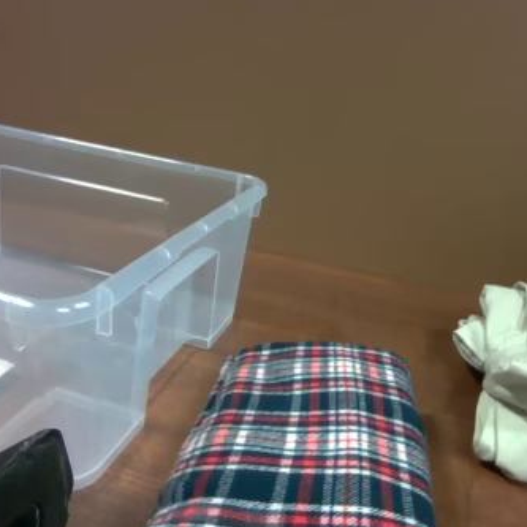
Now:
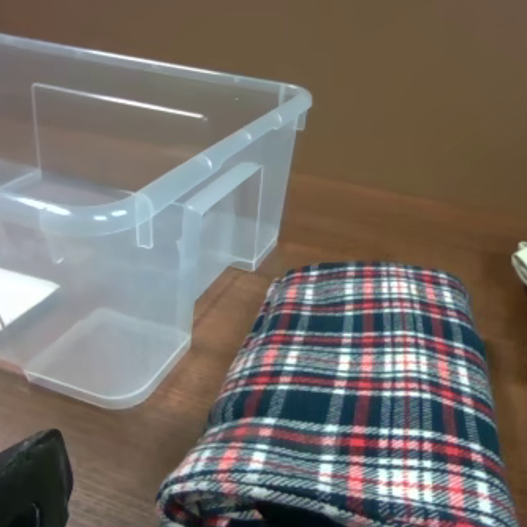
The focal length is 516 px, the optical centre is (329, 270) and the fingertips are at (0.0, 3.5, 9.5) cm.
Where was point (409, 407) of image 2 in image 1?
[349, 484]
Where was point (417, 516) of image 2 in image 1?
out of view
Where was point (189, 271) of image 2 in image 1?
[145, 350]
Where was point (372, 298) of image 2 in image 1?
[319, 377]
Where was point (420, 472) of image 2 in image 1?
out of view
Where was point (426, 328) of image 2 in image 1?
[368, 406]
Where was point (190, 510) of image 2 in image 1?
out of view
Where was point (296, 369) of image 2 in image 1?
[245, 448]
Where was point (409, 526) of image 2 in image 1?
out of view
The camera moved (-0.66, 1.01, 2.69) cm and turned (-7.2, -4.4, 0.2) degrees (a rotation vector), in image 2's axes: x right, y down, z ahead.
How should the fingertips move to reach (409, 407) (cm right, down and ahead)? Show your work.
Match in image 1: (349, 484)
Lens distortion: small
Corrected for the turn = (349, 484) rotated by (7.2, 4.4, -0.2) degrees = (388, 412)
Parallax in x = 388 − 409 = -21 px
Pixels from centre = 388 − 329 = 59 px
Depth = (focal length × move right − pixels from centre × move ahead) ÷ parallax = (516 × (-0.66) − 59 × 2.69) ÷ (-21) = (-340.56 − 158.71) ÷ (-21) = -499.27 ÷ (-21) = 23.8 cm
Right of the camera = (x − centre x) × depth ÷ focal length = (409 − 329) × 23.8 ÷ 516 = 3.7 cm
Down from the camera = (y − centre y) × depth ÷ focal length = (407 − 270) × 23.8 ÷ 516 = 6.3 cm
From the fingertips = (right, down, depth) − fingertips = (3.7, 6.3, 23.8) − (0.0, 3.5, 9.5) = (3.7, 2.8, 14.3) cm
Between the fingers? no
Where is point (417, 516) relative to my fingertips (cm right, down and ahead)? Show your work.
Match in image 1: out of view, so can't triangulate
Depth by eye ≈ 18.9 cm
Right of the camera = (x − centre x) × depth ÷ focal length = (417 − 329) × 18.9 ÷ 516 = 3.2 cm
Down from the camera = (y − centre y) × depth ÷ focal length = (516 − 270) × 18.9 ÷ 516 = 9.0 cm
From the fingertips = (right, down, depth) − fingertips = (3.2, 9.0, 18.9) − (0.0, 3.5, 9.5) = (3.2, 5.5, 9.4) cm
Between the fingers? no
